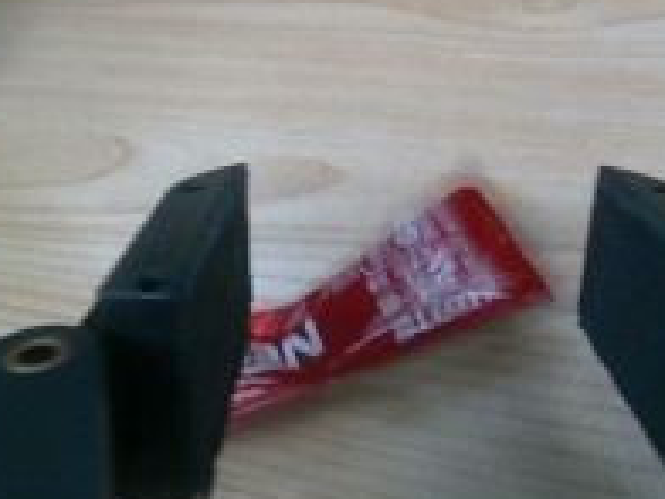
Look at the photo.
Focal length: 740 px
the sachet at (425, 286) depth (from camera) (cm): 13
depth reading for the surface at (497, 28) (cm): 17
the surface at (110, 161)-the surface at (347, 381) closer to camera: surface at (347, 381)
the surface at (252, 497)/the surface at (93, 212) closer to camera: surface at (252, 497)
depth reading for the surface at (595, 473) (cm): 12
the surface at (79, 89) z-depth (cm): 18
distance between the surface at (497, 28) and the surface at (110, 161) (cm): 9
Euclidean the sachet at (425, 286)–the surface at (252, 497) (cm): 5
